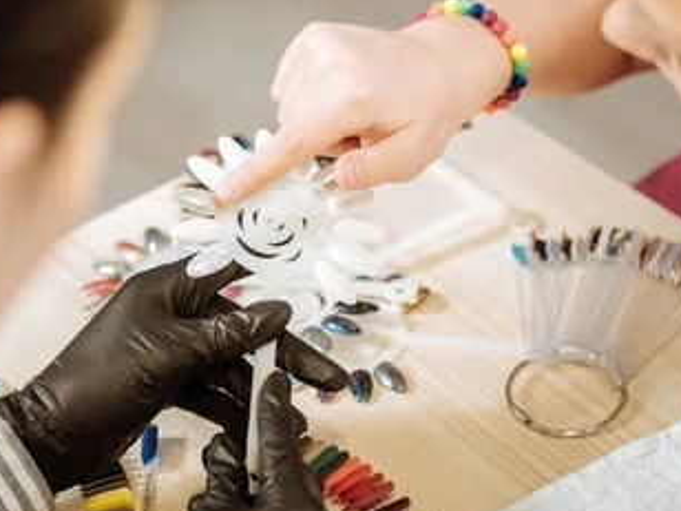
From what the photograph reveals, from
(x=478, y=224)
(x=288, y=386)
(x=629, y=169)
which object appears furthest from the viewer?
(x=629, y=169)

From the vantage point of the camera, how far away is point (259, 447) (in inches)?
30.0

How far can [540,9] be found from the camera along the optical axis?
3.39 ft

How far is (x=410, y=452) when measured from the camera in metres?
0.83

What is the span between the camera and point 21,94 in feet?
1.39

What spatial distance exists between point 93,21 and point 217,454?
1.25ft

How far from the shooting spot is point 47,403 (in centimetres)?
81

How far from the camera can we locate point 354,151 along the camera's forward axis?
0.92m

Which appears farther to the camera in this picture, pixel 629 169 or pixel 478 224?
pixel 629 169

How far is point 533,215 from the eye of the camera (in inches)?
38.9

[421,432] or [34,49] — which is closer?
[34,49]

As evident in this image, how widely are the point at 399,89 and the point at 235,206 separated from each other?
0.15 metres

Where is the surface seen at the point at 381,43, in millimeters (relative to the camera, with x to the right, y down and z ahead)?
(28, -146, 949)

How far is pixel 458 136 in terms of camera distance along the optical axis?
1053 mm

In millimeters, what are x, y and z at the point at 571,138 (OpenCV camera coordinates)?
(338, -172, 2026)

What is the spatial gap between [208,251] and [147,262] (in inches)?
4.6

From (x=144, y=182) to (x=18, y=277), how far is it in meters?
1.55

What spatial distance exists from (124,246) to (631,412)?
37 cm

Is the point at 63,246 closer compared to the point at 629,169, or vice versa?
the point at 63,246

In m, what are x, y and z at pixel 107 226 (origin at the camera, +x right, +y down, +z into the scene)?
(-0.17, -0.02, 1.01)

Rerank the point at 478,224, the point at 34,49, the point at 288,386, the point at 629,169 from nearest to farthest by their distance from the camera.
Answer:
the point at 34,49 < the point at 288,386 < the point at 478,224 < the point at 629,169

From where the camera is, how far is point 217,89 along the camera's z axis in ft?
7.21

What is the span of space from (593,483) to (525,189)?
277 millimetres
